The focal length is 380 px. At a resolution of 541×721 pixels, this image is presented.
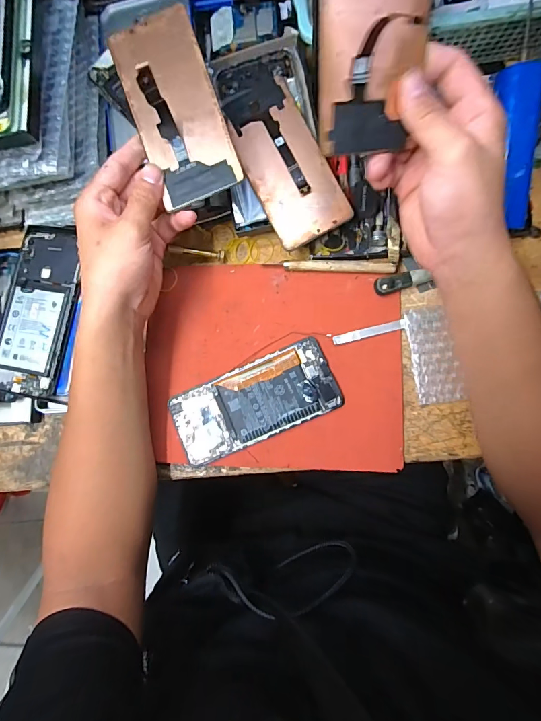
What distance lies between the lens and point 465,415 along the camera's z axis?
14.13 inches

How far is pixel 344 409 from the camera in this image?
0.364m

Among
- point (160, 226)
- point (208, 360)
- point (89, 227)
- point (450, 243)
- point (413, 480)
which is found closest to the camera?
point (450, 243)

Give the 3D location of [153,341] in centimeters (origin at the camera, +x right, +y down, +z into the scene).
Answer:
(-12.1, -2.0, 39.4)

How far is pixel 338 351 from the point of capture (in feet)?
1.229

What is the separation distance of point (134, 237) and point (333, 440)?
0.803 ft

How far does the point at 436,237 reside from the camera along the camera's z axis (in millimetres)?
277

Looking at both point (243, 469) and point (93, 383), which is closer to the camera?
point (93, 383)

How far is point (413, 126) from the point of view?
259 mm

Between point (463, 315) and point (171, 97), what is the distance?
0.964 feet

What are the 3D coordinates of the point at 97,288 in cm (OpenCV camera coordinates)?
(-13.7, -5.6, 30.0)

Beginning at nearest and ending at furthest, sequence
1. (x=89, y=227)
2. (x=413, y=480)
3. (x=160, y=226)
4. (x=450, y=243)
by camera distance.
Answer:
1. (x=450, y=243)
2. (x=89, y=227)
3. (x=160, y=226)
4. (x=413, y=480)

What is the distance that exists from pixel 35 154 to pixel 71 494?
11.21 inches

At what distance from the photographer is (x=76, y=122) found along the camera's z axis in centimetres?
37.1

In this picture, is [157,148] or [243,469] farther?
[243,469]

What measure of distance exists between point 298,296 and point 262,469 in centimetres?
17.5

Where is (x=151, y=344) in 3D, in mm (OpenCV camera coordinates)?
(-123, -16, 394)

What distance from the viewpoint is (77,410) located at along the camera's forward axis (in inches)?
12.36

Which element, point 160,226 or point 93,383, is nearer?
point 93,383

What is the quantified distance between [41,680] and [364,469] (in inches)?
11.44

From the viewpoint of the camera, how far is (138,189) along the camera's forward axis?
12.14 inches

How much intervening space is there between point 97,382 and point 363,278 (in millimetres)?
264

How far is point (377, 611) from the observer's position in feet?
1.095
